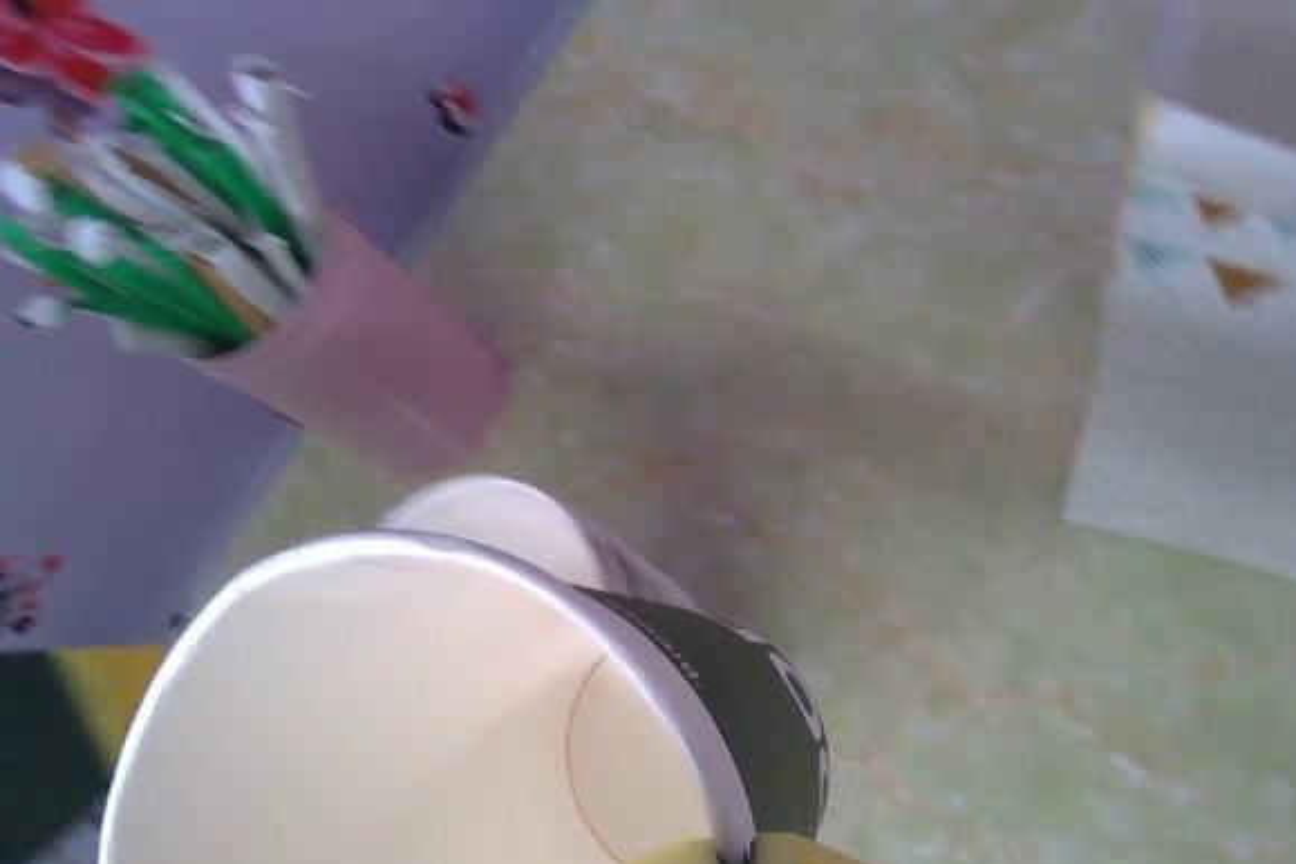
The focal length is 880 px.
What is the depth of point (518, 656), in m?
0.158
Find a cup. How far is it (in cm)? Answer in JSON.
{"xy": [370, 363], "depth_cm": 44.9}
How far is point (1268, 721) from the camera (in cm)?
37.0
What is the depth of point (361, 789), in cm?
14.1
